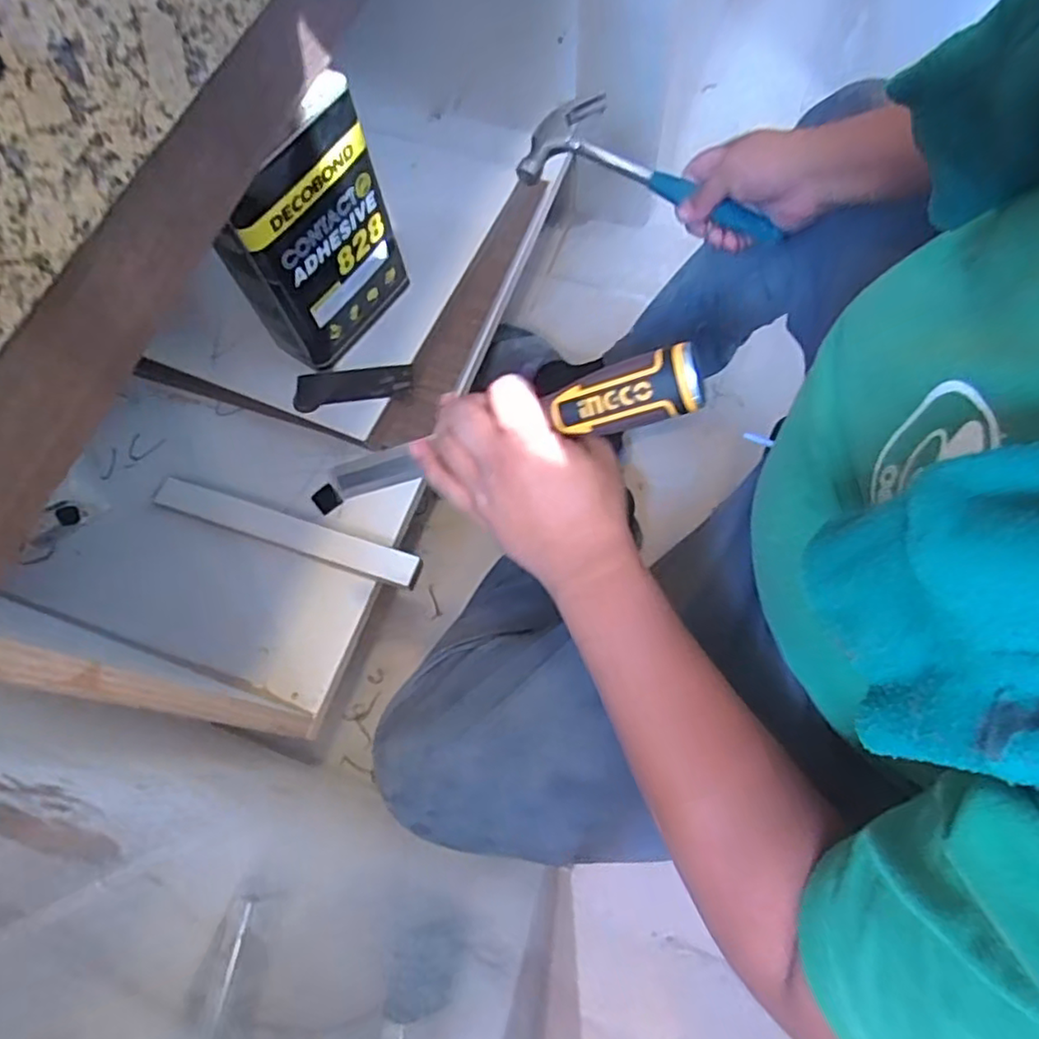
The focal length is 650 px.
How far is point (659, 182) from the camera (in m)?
0.581
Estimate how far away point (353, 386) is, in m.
0.747
